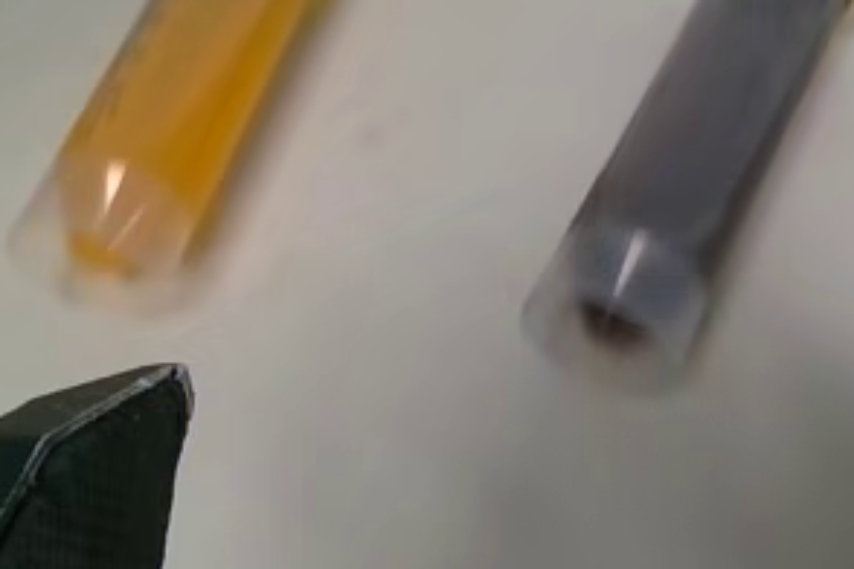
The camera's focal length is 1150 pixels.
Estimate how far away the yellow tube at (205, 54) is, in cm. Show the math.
Actual size: about 3.0 cm
Edges: (137, 19), (271, 89)
Size in pixels = sqrt((271 - 137)^2 + (89 - 19)^2) = 151 px
Depth = focal length * actual size / size in pixels = 1150 * 3.0 / 151 = 22.8 cm
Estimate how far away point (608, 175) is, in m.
0.214
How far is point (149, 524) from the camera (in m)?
0.090
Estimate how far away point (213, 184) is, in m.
0.220
